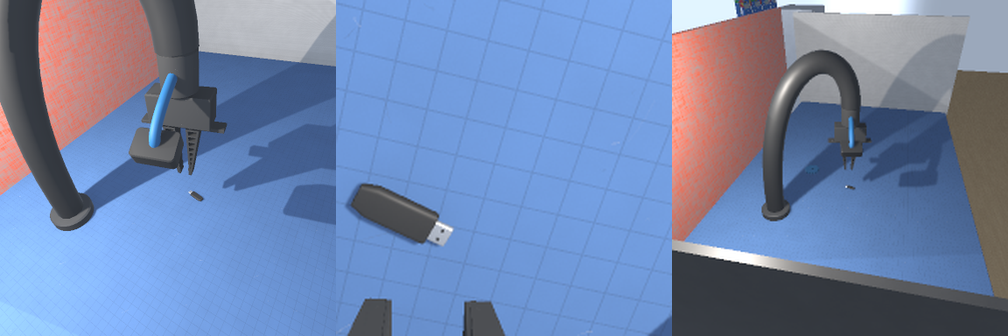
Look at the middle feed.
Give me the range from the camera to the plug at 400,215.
0.241 m

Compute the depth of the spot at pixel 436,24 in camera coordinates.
0.221 m

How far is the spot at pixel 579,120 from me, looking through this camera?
0.239 m

